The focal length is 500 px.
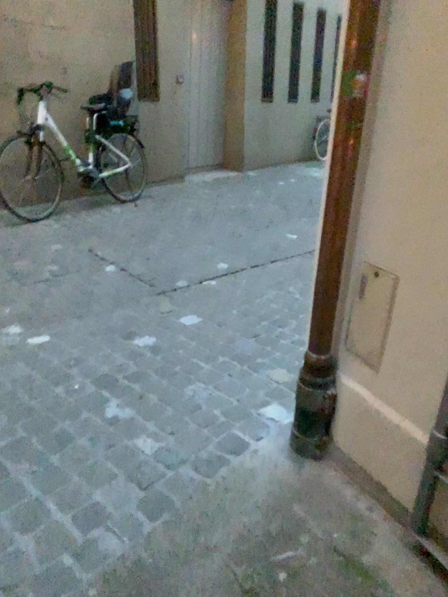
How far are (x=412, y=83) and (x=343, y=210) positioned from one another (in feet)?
1.17

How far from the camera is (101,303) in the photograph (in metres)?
2.79

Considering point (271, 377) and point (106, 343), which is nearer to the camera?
point (271, 377)

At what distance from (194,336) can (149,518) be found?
44.8 inches

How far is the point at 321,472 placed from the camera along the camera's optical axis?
1610mm

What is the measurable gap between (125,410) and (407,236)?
1.17 metres

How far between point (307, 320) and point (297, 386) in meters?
0.99

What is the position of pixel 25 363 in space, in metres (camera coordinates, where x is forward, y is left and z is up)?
(2.14, 0.85, -0.28)

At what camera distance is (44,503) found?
1.44 metres

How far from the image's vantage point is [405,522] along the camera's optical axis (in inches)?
55.4

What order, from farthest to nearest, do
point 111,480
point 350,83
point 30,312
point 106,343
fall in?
point 30,312
point 106,343
point 111,480
point 350,83

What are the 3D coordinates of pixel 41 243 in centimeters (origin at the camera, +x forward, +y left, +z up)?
(358, 131, 39)

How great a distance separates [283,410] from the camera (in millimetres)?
1902

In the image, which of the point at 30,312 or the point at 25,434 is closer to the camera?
the point at 25,434

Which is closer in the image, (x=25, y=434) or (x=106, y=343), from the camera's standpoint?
(x=25, y=434)

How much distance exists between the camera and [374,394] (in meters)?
1.48

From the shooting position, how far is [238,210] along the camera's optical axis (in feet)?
16.2

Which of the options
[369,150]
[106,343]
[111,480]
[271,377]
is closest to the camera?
[369,150]

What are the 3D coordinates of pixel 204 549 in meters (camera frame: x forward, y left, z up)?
(1.33, 0.05, -0.66)

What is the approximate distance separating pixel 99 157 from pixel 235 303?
259cm

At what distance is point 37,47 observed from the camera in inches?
169

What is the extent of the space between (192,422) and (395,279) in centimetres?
89

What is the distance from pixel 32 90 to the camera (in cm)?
432
